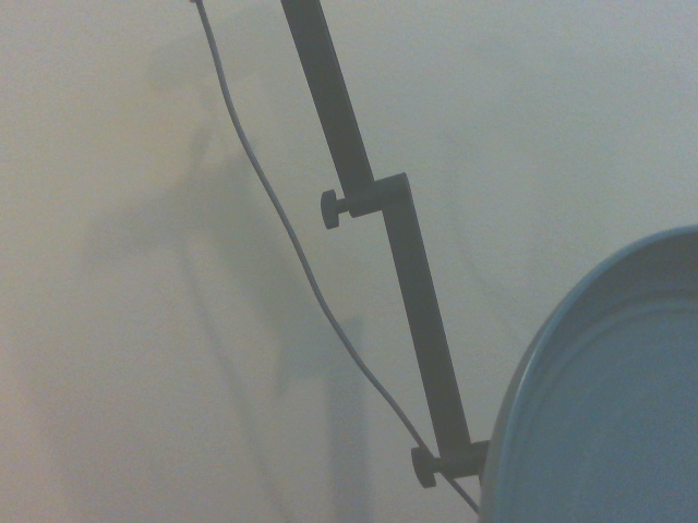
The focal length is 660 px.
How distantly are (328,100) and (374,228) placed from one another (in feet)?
0.543

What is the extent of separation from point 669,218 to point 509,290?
0.488ft

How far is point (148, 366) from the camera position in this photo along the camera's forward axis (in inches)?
27.63

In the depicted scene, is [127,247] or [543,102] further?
[127,247]

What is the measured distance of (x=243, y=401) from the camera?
27.40 inches

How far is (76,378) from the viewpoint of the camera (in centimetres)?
71.5

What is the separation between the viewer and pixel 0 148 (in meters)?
0.672

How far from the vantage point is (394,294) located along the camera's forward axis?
0.644m

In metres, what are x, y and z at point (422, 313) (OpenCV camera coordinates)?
(0.056, 0.039, 0.501)

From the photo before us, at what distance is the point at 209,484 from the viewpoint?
28.32 inches

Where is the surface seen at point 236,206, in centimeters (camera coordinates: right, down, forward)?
(-11.2, -5.5, 65.5)

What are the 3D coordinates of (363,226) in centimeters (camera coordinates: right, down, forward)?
(1.4, -3.4, 63.6)

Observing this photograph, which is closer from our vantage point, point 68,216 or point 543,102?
point 543,102

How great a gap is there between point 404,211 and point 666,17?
280 millimetres

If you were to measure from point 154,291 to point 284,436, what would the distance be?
203 mm

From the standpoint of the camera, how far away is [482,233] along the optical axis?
0.613 metres

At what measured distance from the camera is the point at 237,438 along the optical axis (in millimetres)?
705

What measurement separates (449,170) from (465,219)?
47mm

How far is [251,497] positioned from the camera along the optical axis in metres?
0.716

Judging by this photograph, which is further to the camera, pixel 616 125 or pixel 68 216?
pixel 68 216

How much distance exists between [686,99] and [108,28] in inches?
20.67
